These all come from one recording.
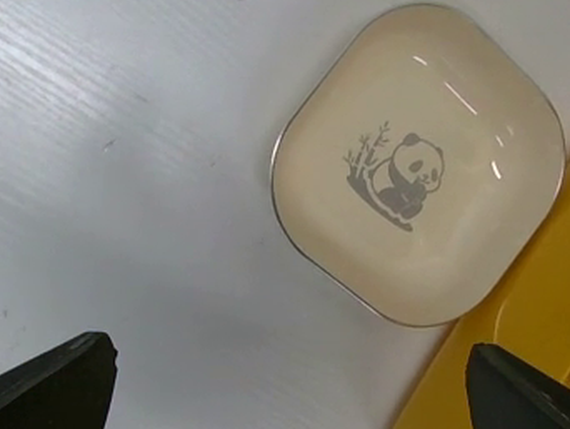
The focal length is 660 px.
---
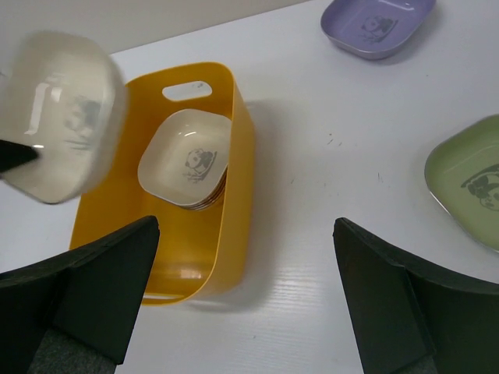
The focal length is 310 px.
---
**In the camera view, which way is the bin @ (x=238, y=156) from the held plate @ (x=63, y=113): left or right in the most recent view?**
right

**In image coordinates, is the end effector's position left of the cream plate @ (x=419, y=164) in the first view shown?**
yes

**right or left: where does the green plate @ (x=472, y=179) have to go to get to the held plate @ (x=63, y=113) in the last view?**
left

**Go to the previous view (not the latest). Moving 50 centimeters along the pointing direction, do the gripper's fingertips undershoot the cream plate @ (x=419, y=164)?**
no

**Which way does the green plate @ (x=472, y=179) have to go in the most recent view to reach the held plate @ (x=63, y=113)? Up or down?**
up

